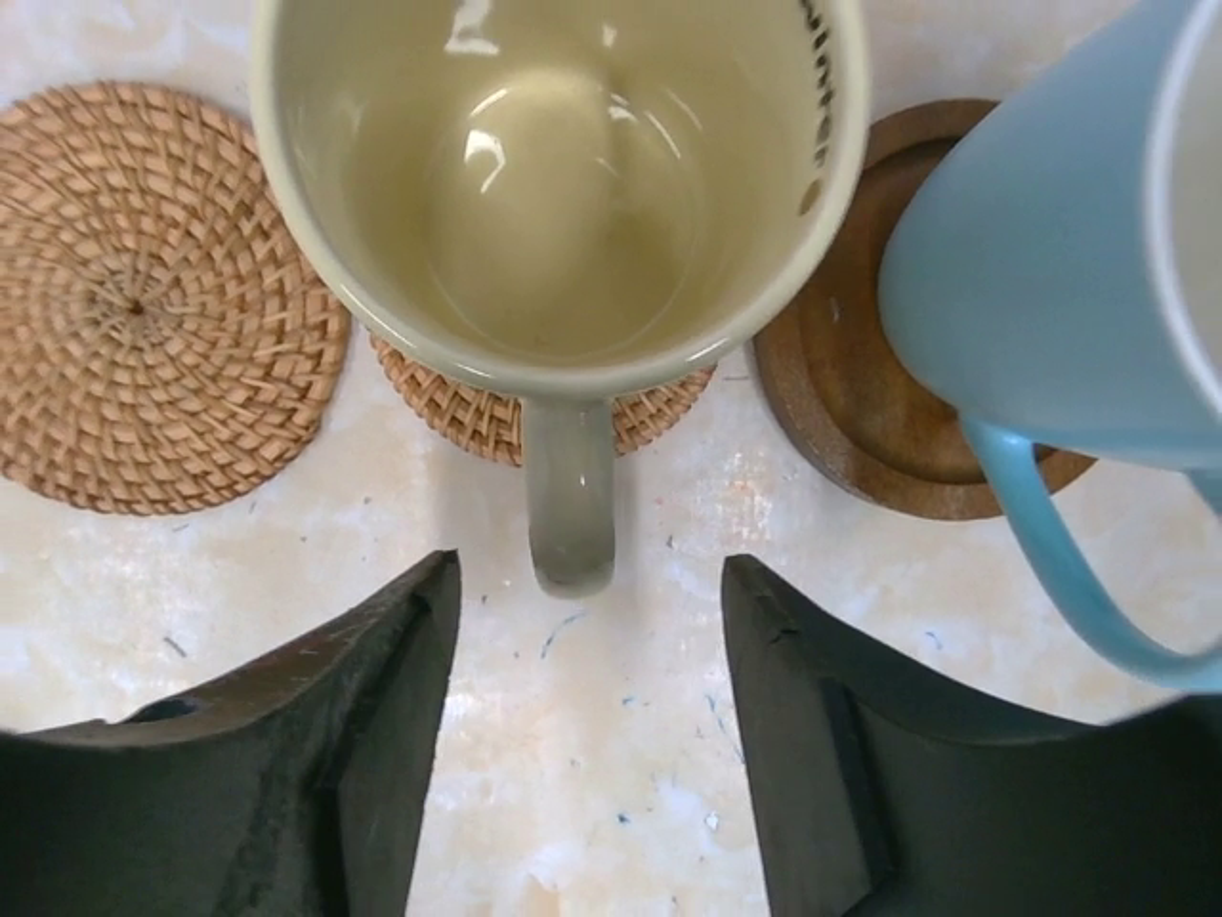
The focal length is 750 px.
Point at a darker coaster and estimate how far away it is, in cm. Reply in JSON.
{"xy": [841, 411], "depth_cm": 19.7}
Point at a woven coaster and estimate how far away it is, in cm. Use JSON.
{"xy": [478, 411], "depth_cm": 19.6}
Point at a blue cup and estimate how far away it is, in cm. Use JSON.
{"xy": [1060, 249], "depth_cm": 11.1}
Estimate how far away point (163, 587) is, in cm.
19.7
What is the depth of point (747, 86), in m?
0.125
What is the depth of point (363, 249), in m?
0.110
